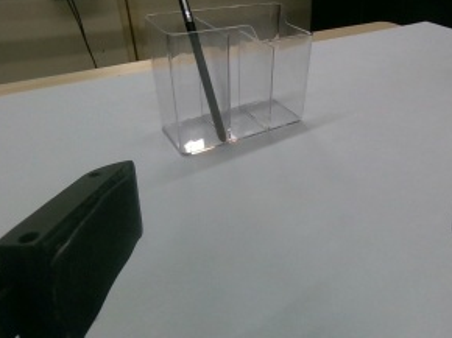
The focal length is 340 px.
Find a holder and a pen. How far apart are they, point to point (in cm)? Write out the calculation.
Holder: pixel (254, 45), depth ~ 26.0 cm
Pen: pixel (189, 19), depth ~ 27.0 cm
Offset in the image plane ~ 5.8 cm
Depth offset = 27.0 - 26.0 = 1.0 cm
Straight-line distance = sqrt(offset in the image plane**2 + depth offset**2) = sqrt(5.8**2 + 1.0**2) = 5.9 cm
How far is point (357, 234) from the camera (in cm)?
21.9
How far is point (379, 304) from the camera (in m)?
0.18
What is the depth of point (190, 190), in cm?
24.7
